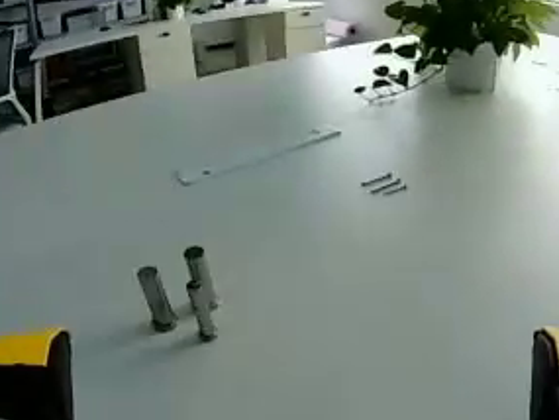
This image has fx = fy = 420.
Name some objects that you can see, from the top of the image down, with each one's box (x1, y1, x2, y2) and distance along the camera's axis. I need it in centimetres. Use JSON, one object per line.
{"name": "metal cylinder", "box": [184, 245, 220, 310], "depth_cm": 35.0}
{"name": "metal cylinder", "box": [137, 267, 177, 332], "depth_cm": 34.7}
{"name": "metal cylinder", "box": [186, 281, 218, 341], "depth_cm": 31.8}

